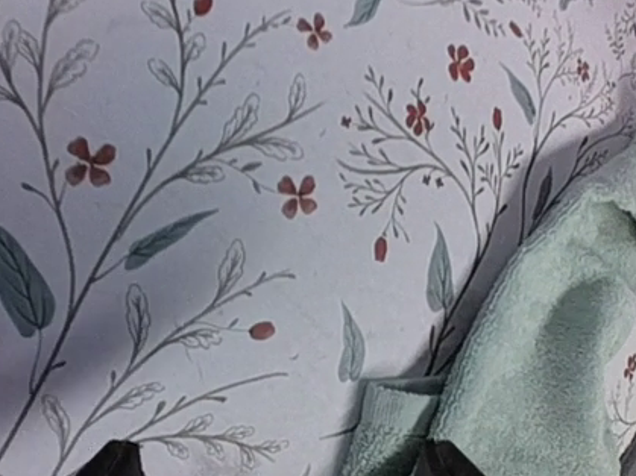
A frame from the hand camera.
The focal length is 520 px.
(1) Tell me the distance from the camera to the point at (169, 123). Measure in inches.
Solution: 5.3 inches.
(2) Tell me which of the point at (475, 299) and the point at (163, 357) sits nearer to the lens.
Solution: The point at (163, 357).
(3) I'd like the distance from the camera to the point at (88, 12). Measure in inches.
Solution: 4.8 inches.
(4) What's the range from the camera to the point at (501, 425) in inches?
Solution: 7.3 inches.
(5) depth from camera for the point at (456, 378)
Measure in inches.
Solution: 6.9 inches.
(6) What's the distance from my viewpoint to the point at (358, 155) in inches?
Solution: 6.6 inches.
(7) Now find how far the point at (456, 378) is from the point at (169, 123). Measure in inches.
Solution: 5.0 inches.
